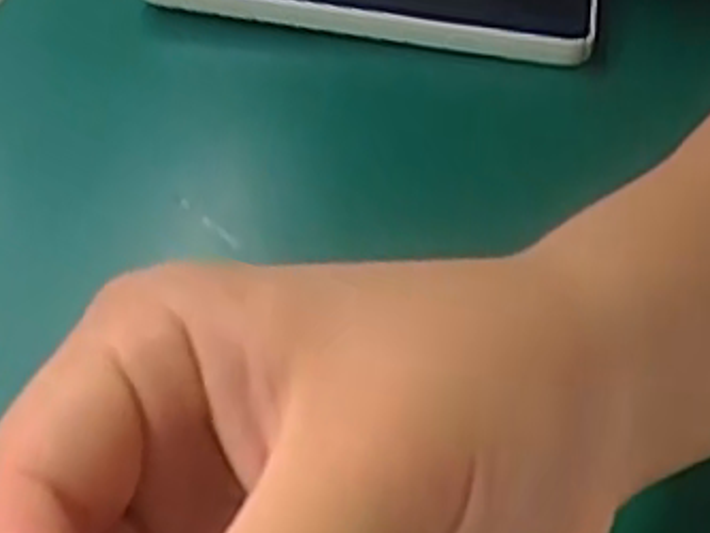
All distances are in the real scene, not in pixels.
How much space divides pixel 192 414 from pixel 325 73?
0.933 feet

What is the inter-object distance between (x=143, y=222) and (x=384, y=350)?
0.350m

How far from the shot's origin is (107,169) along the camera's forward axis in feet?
1.600

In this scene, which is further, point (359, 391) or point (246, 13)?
point (246, 13)

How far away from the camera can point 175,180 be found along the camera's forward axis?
485mm

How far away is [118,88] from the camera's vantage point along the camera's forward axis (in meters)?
0.457

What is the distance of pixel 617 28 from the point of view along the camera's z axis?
0.492 meters

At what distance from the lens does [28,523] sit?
0.487 feet

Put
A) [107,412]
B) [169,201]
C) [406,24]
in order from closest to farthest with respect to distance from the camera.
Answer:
1. [107,412]
2. [406,24]
3. [169,201]

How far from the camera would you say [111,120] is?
0.469 meters

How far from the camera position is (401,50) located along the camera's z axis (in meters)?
0.433

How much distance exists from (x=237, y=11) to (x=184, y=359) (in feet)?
0.946

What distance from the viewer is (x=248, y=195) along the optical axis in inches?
18.98

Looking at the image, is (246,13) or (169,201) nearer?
(246,13)

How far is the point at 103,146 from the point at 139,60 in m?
0.048

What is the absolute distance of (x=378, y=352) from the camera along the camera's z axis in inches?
6.65

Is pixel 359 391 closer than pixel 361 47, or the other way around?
pixel 359 391

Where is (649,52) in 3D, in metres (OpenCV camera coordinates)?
(0.125, -0.091, 0.511)

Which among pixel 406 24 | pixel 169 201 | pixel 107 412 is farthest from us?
pixel 169 201

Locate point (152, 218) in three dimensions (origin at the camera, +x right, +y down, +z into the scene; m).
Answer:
(-0.085, -0.020, 0.501)

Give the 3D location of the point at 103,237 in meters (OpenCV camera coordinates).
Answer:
(-0.108, -0.012, 0.510)

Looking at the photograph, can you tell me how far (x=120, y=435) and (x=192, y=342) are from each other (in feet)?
0.059

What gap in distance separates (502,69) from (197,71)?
0.370 feet
